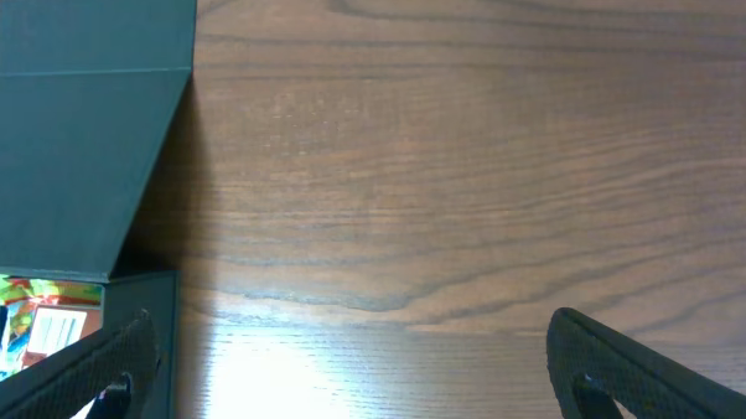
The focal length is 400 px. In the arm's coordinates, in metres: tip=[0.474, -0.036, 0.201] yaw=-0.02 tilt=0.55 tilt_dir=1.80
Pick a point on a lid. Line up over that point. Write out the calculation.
Lid: pixel (61, 127)
Spot straight below the gripper: (389, 269)
Gap right in the image ≈ -0.263 m
Gap up in the image ≈ 0.111 m
Image right, in the arm's axes = (cos(yaw), sin(yaw)) = (cos(-0.02), sin(-0.02)) = (1.000, -0.020)
Image up, in the arm's axes = (-sin(yaw), cos(yaw)) = (0.020, 1.000)
Move = gap right × image right + gap up × image up = -0.263 × (1.000, -0.020) + 0.111 × (0.020, 1.000) = (-0.261, 0.116) m
New position = tip + move = (0.474, -0.036) + (-0.261, 0.116) = (0.213, 0.080) m
Length of the move = √((-0.261)² + 0.116²) = 0.286 m
Lined up already (within 0.02 m)? 0.286 ≥ 0.02, so no
